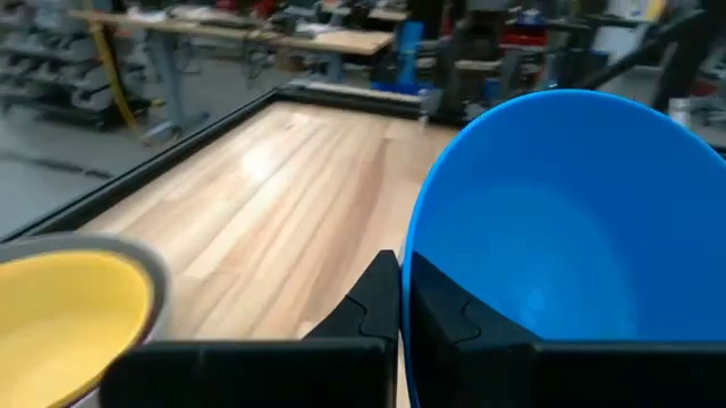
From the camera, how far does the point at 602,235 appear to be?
0.14 meters

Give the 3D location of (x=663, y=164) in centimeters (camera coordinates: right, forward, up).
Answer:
(10.4, 12.7, 1.5)

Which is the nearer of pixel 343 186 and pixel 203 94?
pixel 343 186

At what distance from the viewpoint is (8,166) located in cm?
201.0

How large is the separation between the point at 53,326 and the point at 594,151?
33.3 cm

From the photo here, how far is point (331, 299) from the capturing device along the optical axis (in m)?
0.31

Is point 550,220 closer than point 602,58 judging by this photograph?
Yes

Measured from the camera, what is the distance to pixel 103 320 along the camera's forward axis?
0.824 ft

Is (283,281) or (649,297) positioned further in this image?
(283,281)

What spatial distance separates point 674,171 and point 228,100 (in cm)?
332.7

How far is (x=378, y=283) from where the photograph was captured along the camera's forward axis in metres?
0.08

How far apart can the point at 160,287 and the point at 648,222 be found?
25.8cm

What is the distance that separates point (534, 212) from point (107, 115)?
3.06 m

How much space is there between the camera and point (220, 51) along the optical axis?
4.13 meters

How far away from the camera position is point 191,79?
3.49m

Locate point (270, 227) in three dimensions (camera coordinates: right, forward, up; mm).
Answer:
(-102, 392, -21)

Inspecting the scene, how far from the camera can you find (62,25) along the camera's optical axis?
220.4 cm
